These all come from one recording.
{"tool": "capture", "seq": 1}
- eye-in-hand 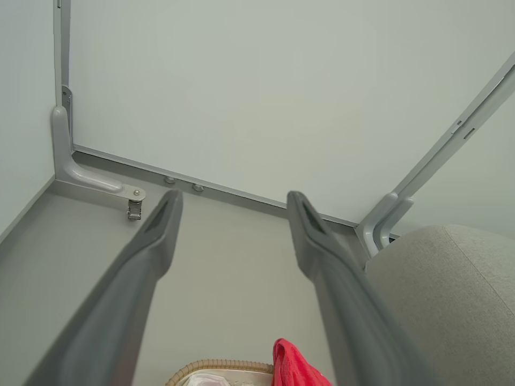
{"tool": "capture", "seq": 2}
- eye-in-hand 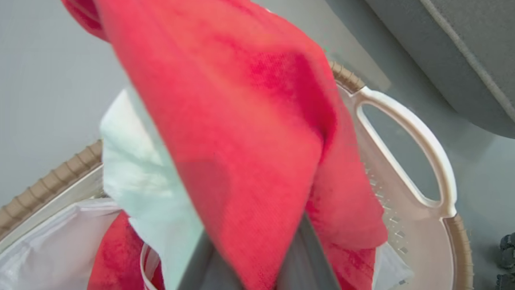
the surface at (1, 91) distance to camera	28 centimetres.
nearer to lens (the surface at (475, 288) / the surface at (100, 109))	The surface at (100, 109).
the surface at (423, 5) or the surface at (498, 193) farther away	The surface at (498, 193).
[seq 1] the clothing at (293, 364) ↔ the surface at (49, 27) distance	69 centimetres.
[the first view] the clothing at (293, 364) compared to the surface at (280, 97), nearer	The clothing at (293, 364).
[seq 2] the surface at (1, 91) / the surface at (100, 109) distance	10 centimetres.
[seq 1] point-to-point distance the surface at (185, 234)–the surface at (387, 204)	65 centimetres.
